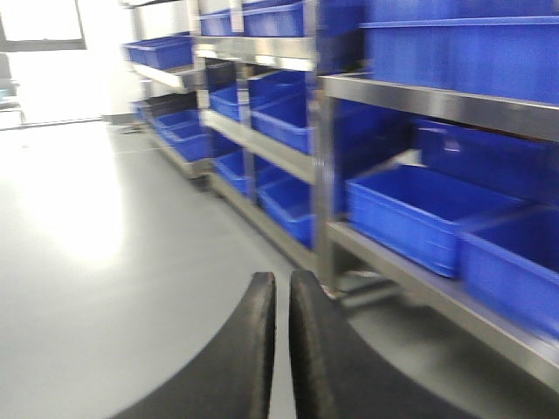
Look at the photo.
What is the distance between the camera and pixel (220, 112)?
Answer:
239.5 cm.
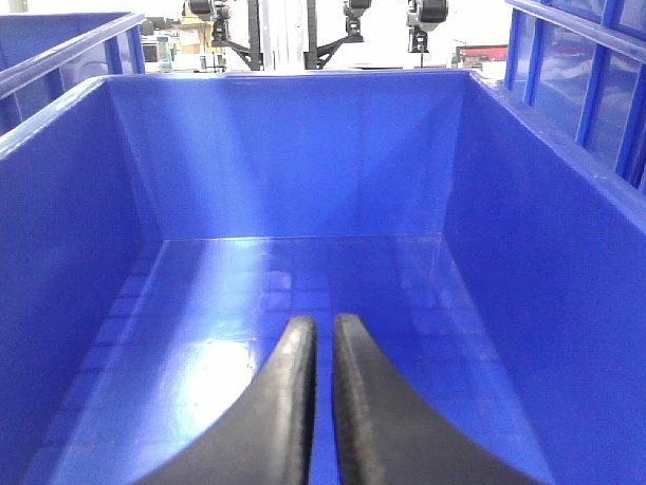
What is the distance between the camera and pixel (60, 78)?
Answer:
56.2 cm.
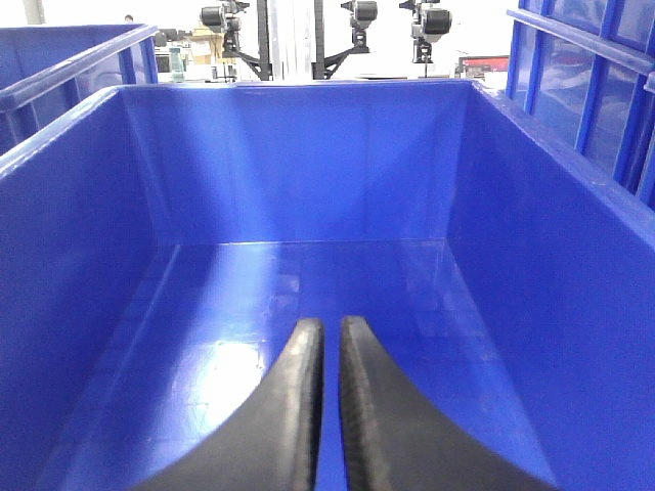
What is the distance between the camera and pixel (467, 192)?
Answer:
47.1 cm.
